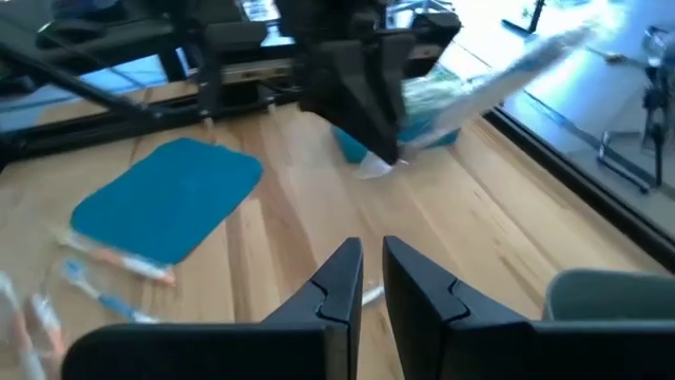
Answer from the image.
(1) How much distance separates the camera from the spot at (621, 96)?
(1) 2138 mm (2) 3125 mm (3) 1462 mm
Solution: 1
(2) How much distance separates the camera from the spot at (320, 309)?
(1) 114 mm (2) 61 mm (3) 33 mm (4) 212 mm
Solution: 2
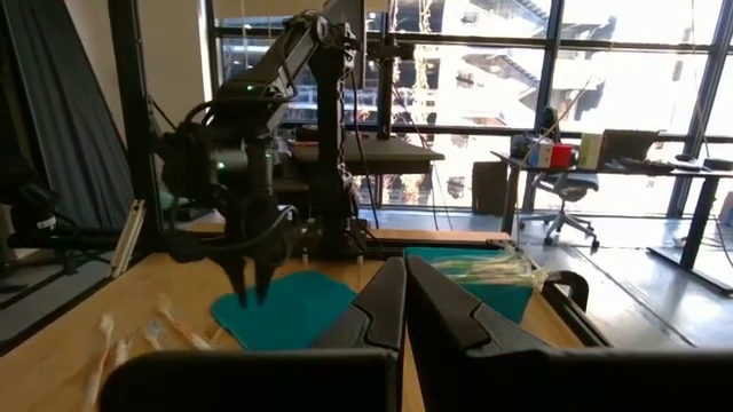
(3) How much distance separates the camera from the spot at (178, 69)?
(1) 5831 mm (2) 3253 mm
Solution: 2
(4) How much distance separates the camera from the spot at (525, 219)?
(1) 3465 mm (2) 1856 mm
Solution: 1
